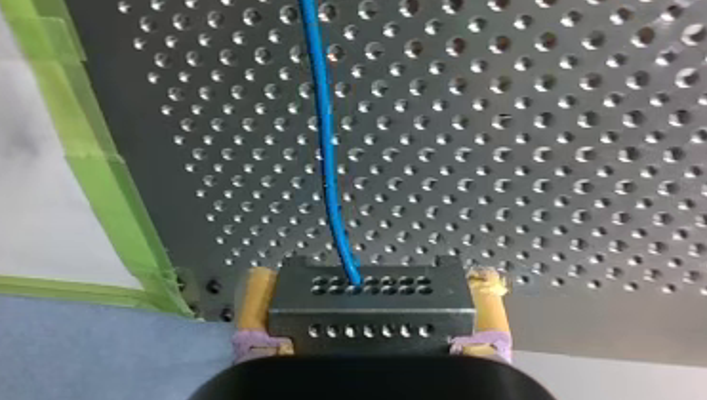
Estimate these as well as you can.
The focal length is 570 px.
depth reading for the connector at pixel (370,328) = 113 mm
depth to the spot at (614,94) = 267 mm
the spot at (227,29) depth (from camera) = 294 mm
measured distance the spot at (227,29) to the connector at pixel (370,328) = 223 mm
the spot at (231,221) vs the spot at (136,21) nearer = The spot at (136,21)
